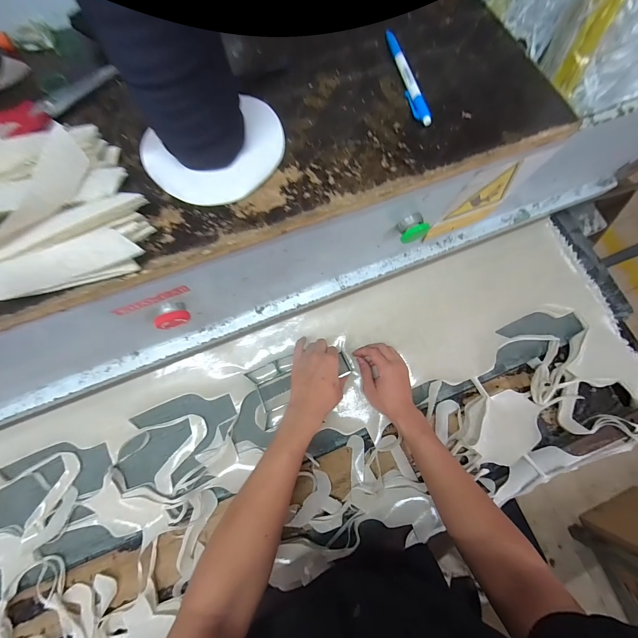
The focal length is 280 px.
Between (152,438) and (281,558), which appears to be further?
(152,438)

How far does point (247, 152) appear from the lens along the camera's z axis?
0.28 meters

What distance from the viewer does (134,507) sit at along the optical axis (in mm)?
476

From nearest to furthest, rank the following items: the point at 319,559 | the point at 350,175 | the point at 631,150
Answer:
the point at 350,175 → the point at 319,559 → the point at 631,150

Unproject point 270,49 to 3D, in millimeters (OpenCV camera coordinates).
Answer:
(-56, -309, 323)

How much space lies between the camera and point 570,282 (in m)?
0.59

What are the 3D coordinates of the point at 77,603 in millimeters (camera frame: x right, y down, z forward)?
(-392, 463, 457)

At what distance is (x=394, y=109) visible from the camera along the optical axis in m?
0.30

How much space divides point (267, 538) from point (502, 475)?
409 mm

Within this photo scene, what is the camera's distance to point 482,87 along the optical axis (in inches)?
12.27

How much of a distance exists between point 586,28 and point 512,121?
17.4 centimetres

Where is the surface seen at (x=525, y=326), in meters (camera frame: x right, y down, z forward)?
(0.427, 0.016, 0.583)

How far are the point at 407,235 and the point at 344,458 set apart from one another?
1.312ft

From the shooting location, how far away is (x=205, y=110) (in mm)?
220

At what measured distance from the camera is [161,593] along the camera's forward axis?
0.46m

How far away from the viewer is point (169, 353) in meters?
0.45

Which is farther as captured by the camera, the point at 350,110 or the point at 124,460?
the point at 124,460

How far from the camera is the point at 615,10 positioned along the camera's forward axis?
305 mm

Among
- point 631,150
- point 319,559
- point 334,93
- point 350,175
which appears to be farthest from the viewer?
point 631,150

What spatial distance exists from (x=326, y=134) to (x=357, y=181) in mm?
65

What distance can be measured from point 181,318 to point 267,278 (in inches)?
10.58

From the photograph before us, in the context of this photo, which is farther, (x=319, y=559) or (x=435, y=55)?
(x=319, y=559)

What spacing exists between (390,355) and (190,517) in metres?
0.45
